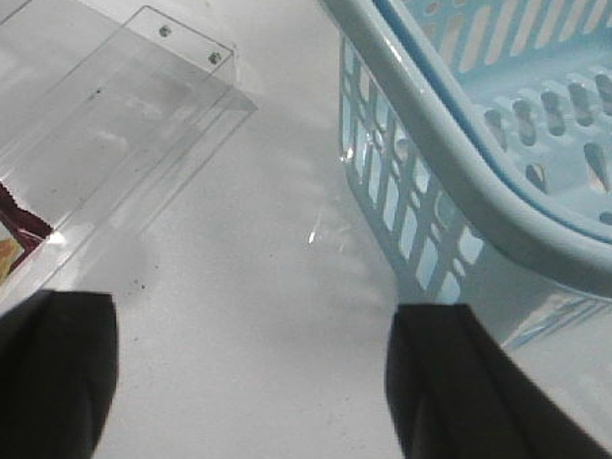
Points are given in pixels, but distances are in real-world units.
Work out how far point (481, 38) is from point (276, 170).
Measured in 3D, the distance from point (481, 38) to point (276, 170) is 15.2 cm.
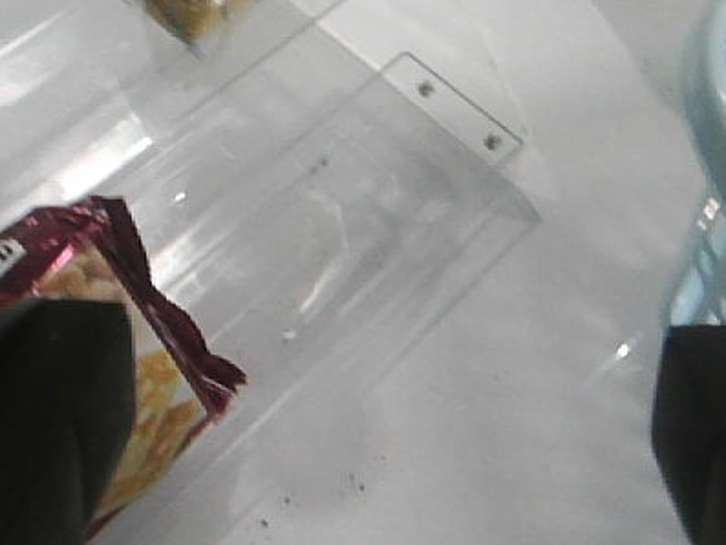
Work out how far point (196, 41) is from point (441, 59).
Measured in 3D, the distance from point (196, 41) to point (441, 59) is 20.1 cm.
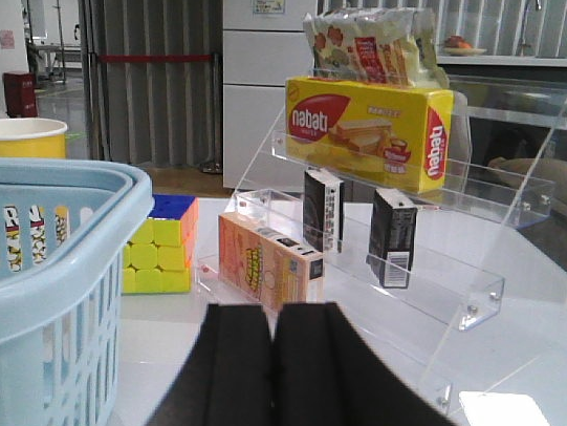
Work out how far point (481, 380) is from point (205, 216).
Measured in 3D, the distance from point (481, 380) to point (205, 216) is 50.6 cm.
